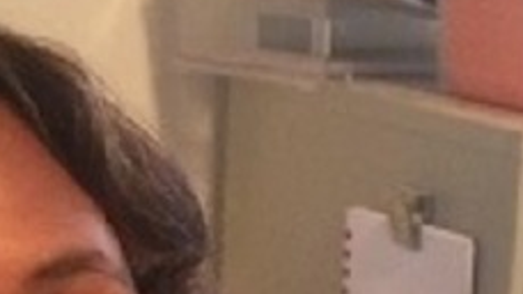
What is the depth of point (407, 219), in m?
1.360
